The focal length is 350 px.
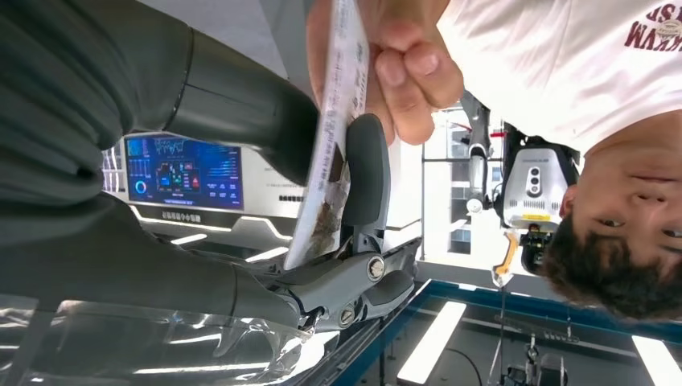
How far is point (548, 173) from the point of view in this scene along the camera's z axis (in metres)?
1.58

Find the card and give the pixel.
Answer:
[326,153]

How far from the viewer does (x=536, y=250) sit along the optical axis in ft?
5.68

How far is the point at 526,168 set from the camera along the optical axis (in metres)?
1.63

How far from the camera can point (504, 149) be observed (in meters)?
1.80
